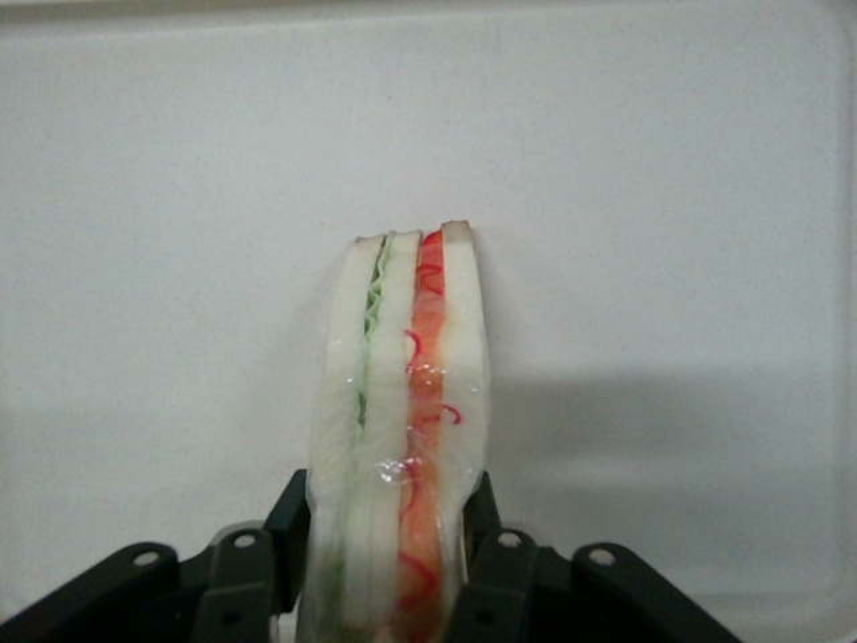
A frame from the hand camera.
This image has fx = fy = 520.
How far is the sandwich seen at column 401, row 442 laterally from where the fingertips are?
Something like 0.4 cm to the right.
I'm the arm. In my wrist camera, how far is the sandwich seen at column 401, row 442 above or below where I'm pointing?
Just 2.7 cm up.
